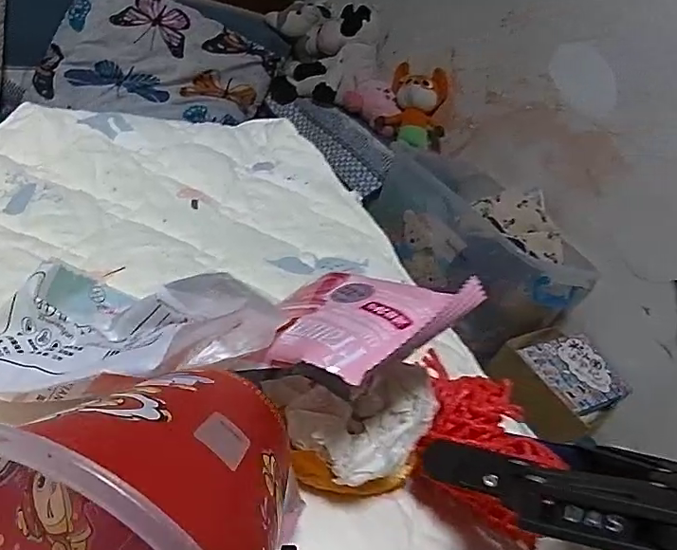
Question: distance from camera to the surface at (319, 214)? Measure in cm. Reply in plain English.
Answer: 49.4 cm or so.

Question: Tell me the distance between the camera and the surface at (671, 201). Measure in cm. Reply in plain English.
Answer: I'd say 102.8 cm.

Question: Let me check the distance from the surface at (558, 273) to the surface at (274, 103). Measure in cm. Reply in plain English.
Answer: Somewhere around 96.0 cm.

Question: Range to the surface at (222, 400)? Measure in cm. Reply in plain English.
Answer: Estimated at 14.4 cm.

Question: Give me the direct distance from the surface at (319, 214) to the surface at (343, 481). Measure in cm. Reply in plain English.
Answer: 30.4 cm or so.

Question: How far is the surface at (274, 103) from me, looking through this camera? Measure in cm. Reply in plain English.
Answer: 163.0 cm from the camera.

